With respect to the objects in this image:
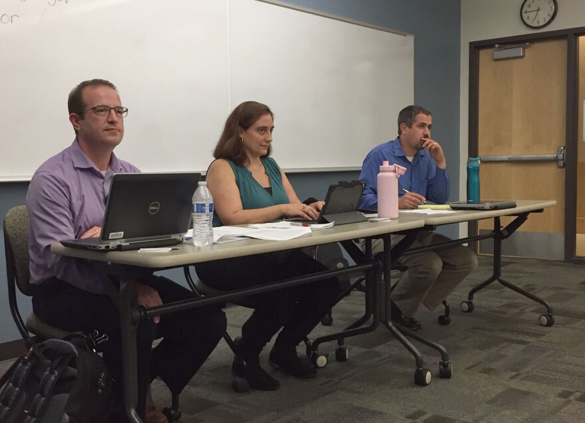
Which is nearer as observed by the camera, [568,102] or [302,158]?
[302,158]

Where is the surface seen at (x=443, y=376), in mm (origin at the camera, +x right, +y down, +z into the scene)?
(597, 653, 2510)

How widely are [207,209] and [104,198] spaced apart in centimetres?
40

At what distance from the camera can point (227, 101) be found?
3.77 metres

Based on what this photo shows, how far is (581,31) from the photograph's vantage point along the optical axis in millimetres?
5172

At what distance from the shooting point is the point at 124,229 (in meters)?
1.64

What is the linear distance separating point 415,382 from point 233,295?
0.90 metres

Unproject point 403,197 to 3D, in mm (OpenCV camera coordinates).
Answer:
(510, -64, 2928)

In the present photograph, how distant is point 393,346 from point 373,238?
2.25 ft

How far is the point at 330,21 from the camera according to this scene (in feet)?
14.6

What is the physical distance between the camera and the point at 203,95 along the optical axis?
363 cm

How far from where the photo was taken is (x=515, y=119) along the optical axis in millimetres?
5590

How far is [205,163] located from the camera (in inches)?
145

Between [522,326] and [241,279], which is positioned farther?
[522,326]

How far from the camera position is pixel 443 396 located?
2.32 m

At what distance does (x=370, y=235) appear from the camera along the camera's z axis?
7.11 feet

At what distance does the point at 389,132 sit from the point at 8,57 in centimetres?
309

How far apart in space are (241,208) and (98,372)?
98 cm

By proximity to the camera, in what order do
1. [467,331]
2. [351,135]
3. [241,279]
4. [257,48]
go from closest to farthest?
[241,279], [467,331], [257,48], [351,135]

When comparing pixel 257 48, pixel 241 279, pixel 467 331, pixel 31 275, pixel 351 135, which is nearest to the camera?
pixel 31 275

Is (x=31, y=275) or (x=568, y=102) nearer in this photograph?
(x=31, y=275)

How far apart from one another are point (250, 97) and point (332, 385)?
6.69 ft

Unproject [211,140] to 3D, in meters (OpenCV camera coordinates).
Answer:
(-0.47, -0.41, 3.70)
